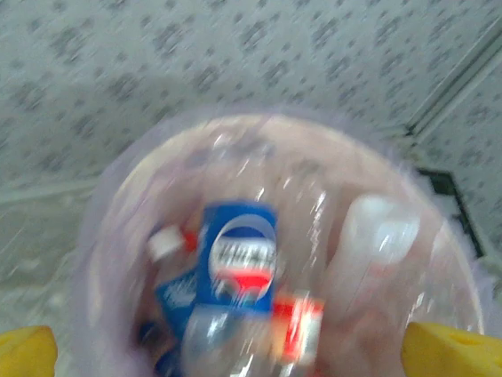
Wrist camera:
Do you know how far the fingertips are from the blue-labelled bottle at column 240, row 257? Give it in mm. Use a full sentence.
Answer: The gap from the gripper tips to the blue-labelled bottle at column 240, row 257 is around 144 mm.
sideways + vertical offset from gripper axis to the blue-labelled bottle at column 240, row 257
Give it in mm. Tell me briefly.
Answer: Move 10 mm to the right and 57 mm down.
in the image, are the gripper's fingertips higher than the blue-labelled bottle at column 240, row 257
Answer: No.
